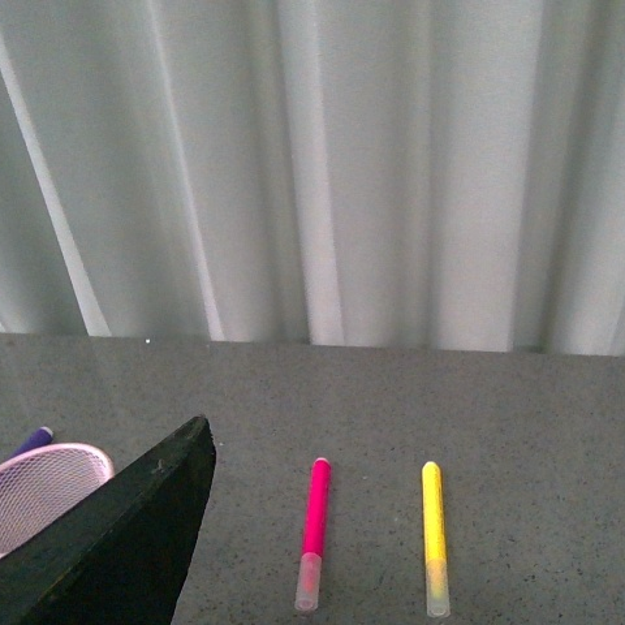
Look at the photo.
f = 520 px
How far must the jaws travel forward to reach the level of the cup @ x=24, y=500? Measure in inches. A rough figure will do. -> 6
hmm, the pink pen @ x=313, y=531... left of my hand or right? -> left
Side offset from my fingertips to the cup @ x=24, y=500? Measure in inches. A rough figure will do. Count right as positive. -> -10
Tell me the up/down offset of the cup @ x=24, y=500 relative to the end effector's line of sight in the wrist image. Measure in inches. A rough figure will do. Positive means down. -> 8
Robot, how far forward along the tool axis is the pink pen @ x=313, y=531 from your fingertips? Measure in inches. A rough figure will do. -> 7
